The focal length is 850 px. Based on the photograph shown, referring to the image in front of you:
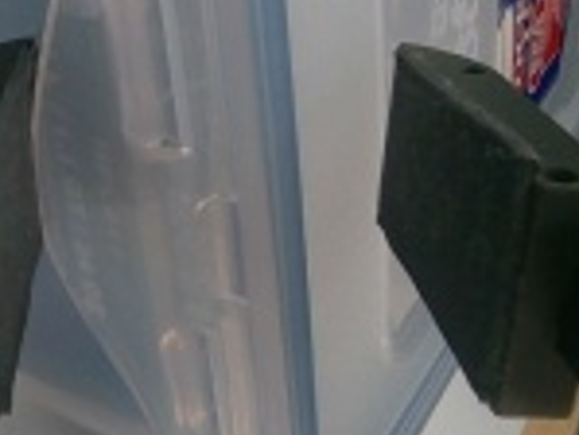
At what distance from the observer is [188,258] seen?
0.113 m

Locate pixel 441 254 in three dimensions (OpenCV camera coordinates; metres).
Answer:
(0.017, 0.004, 0.104)

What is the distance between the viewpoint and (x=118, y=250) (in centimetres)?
11.8

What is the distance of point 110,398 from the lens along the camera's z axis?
0.156 meters

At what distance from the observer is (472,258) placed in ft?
0.317

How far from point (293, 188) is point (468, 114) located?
0.024 meters

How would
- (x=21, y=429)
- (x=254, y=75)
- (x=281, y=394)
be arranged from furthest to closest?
(x=21, y=429) → (x=281, y=394) → (x=254, y=75)

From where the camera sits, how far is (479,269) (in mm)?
95

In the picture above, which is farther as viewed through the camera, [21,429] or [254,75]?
[21,429]

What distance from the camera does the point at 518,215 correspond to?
8.8 centimetres

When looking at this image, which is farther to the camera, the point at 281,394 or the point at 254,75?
the point at 281,394

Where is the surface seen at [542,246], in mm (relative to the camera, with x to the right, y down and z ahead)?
(24, 3, 87)

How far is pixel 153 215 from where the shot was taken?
11.2 cm

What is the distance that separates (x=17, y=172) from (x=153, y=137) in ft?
0.060

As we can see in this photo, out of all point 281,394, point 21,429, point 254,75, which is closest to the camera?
point 254,75

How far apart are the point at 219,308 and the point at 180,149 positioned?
0.075 feet

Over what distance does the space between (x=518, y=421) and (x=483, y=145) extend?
0.173 metres

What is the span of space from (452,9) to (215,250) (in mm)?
99

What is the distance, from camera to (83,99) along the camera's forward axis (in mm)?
110

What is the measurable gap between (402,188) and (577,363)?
0.038m

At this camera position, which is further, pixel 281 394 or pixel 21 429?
pixel 21 429

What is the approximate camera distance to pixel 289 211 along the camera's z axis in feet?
0.353

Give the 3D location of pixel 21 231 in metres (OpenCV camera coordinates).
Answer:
(-0.032, 0.002, 0.099)
